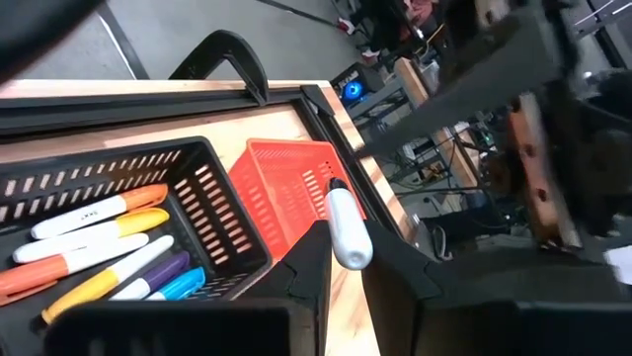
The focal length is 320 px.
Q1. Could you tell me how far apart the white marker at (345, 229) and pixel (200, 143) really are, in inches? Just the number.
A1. 7.3

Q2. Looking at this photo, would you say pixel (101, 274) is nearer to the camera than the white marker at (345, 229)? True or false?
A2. false

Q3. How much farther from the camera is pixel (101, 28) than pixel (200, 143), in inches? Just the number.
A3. 43.1

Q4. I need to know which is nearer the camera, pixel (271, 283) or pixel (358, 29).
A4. pixel (271, 283)

